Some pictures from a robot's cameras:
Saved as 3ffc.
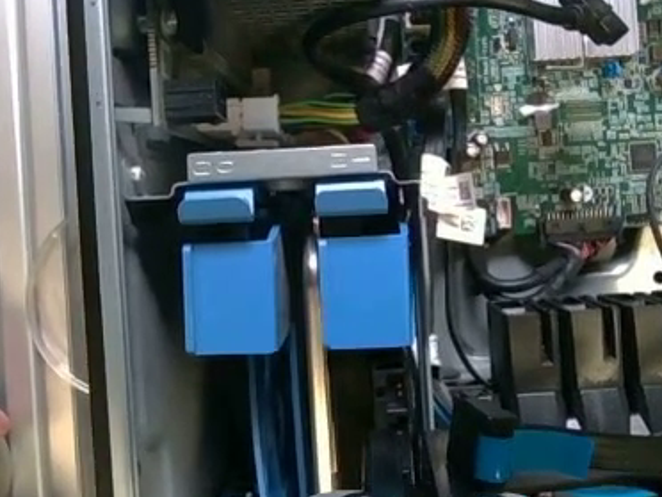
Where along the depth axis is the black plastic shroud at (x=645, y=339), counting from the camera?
Roughly 22.6 centimeters.
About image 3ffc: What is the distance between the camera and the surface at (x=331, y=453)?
Roughly 17.6 centimeters from the viewpoint.
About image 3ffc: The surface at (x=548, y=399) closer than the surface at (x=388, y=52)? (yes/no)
yes
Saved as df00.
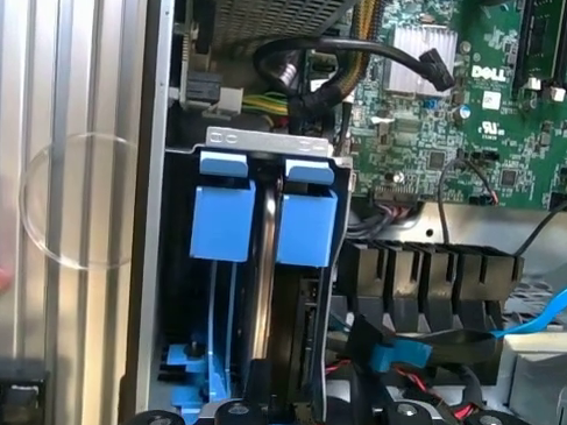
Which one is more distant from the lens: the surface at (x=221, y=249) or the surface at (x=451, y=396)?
The more distant is the surface at (x=451, y=396).
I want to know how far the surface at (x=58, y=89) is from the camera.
Roughly 29.6 centimeters.
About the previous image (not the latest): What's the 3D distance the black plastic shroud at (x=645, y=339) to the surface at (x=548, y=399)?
They're about 3.7 centimeters apart.
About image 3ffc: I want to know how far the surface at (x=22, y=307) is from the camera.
Depth: 33.7 centimeters.
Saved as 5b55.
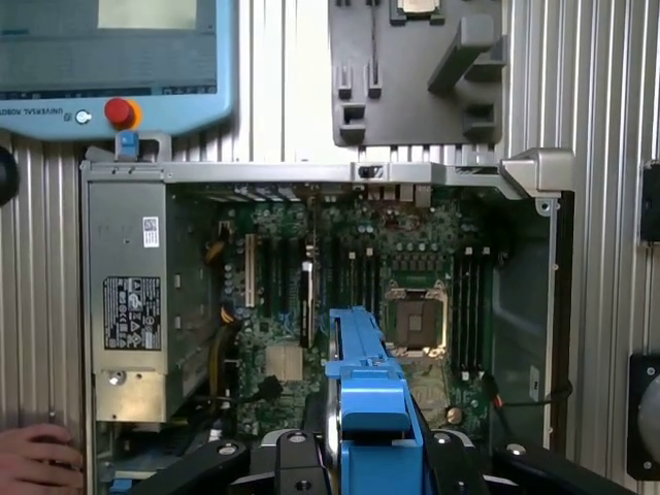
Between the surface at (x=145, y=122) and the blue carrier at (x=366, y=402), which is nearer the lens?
Pretty sure it's the blue carrier at (x=366, y=402).
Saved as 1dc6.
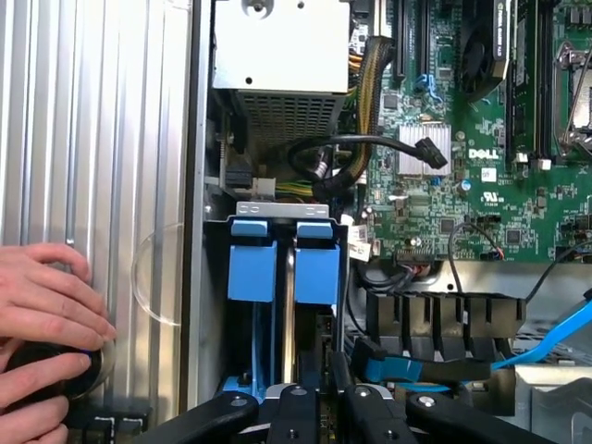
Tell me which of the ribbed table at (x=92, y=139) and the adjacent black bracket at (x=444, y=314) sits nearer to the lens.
That would be the adjacent black bracket.
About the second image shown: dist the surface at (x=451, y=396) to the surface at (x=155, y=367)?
I'd say 16.3 centimeters.
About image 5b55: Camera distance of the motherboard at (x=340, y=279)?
48.7 centimeters from the camera.
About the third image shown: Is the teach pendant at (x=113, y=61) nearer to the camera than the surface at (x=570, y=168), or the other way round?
Pretty sure it's the surface at (x=570, y=168).
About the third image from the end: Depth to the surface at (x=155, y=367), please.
Looks like 21.5 centimeters.
